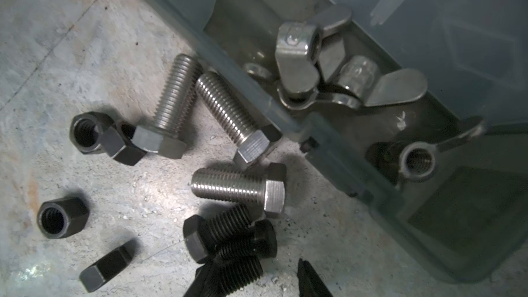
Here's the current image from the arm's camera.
1. To move the thinner screw @ (177, 100) toward the middle of the image, do I slide it right or left?
Right.
2. Tapping the thinner screw @ (177, 100) on its left edge sends it which way, toward the centre or away from the centre of the image?
Toward the centre.
3. Which side, right or left, should the arm veer to deliberately nudge the black nut @ (62, 216)?
Left.
4. To close the gap between the silver screw @ (217, 184) and the black nut @ (62, 216) by moving only the black nut @ (62, 216), which way should the arm slide it in the image, right or left?
Right.
